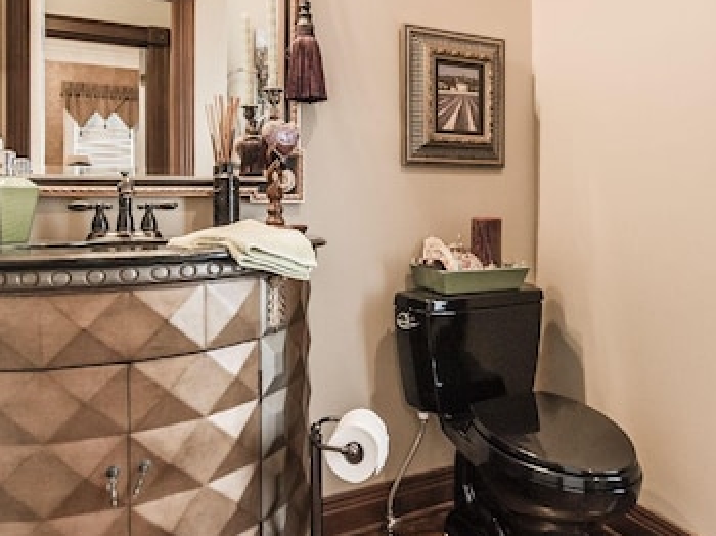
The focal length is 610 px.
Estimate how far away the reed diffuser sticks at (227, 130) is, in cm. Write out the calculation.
Edges: (227, 95), (223, 164)
Physical span ≈ 20.3 cm
Span in pixels = √((227 − 223)² + (164 − 95)²) = 69 px
Distance from the camera = focal length × physical span / span in pixels = 610 × 20.3 / 69 = 179.5 cm
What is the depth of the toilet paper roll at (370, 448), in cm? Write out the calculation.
Edges: (355, 408), (355, 484)
Physical span ≈ 17.6 cm
Span in pixels = 484 − 408 = 76 px
Distance from the camera = focal length × physical span / span in pixels = 610 × 17.6 / 76 = 141.3 cm
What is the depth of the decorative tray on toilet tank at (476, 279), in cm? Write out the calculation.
Edges: (409, 278), (526, 281)
Physical span ≈ 37.4 cm
Span in pixels = √((526 − 409)² + (281 − 278)²) = 117 px
Distance from the camera = focal length × physical span / span in pixels = 610 × 37.4 / 117 = 195.0 cm
